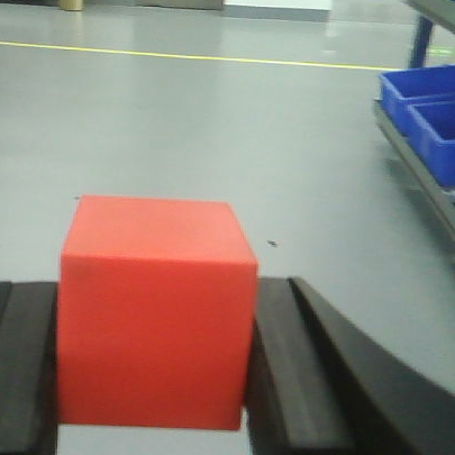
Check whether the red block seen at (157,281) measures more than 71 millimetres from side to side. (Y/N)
N
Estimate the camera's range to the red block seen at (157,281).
10 centimetres.
